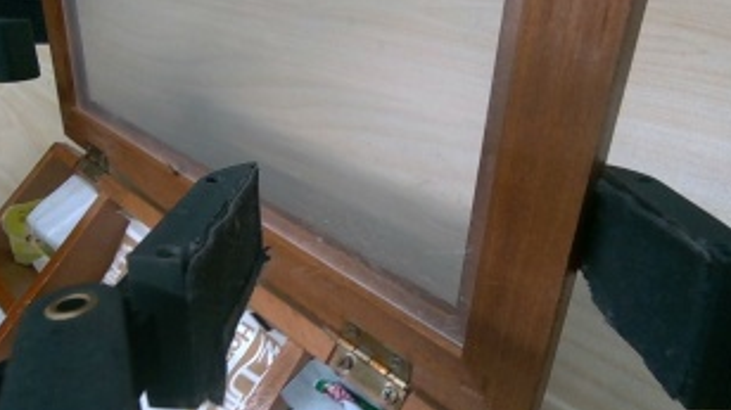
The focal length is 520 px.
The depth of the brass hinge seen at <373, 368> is 13.8 cm.
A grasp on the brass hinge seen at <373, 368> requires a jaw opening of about 1.2 cm.
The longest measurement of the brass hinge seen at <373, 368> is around 2.4 cm.
